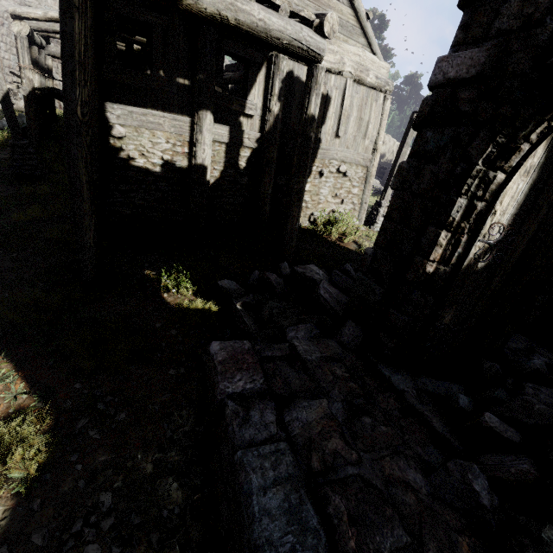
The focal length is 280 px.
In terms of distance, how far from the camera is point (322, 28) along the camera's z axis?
5.84 m

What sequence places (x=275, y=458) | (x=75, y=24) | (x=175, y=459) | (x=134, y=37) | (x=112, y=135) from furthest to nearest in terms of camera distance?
(x=134, y=37)
(x=112, y=135)
(x=75, y=24)
(x=175, y=459)
(x=275, y=458)

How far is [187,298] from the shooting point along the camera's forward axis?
5.77 m

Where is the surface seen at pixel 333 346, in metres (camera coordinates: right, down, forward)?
(0.87, 1.05, 4.17)

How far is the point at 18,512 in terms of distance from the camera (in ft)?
8.55

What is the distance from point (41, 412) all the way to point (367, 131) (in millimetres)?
11607

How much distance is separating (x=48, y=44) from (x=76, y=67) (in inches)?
734

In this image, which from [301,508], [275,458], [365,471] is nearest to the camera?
[301,508]

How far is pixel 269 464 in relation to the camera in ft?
7.36

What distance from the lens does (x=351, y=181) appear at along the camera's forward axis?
35.7 feet

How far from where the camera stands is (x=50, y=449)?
292cm

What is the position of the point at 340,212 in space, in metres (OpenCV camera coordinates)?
(2.44, -2.44, 10.50)

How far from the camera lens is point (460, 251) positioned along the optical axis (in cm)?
325

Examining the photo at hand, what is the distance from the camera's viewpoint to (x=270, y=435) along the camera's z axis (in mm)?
2568

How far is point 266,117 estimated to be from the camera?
8000mm

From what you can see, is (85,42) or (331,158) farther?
(331,158)

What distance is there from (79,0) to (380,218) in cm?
1127

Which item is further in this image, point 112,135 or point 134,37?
point 134,37

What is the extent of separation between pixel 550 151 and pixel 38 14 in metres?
17.5

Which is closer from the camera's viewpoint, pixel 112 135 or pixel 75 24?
pixel 75 24

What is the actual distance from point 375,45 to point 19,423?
12506 millimetres

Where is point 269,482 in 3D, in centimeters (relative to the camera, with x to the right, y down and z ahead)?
(-6, 158, 212)

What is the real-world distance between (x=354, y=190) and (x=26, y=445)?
11.3 metres
